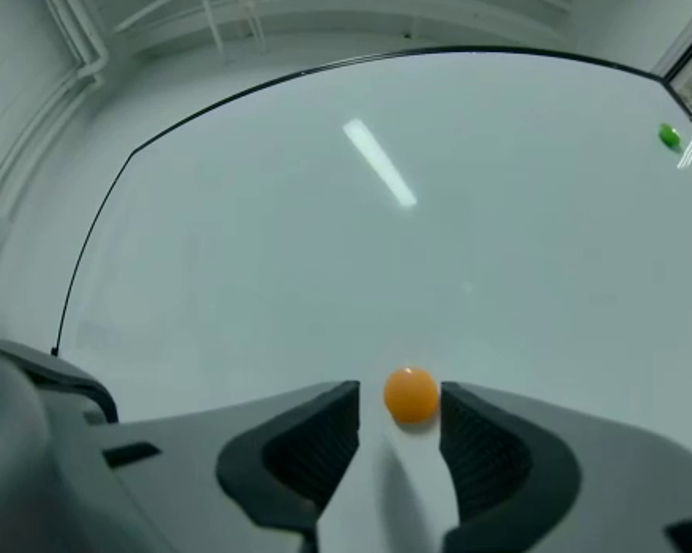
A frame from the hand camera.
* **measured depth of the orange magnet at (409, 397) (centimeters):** 12.0
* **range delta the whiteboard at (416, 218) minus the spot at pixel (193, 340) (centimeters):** -4.5
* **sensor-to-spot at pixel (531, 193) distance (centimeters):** 13.1
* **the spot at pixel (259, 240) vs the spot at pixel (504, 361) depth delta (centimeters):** 9.7
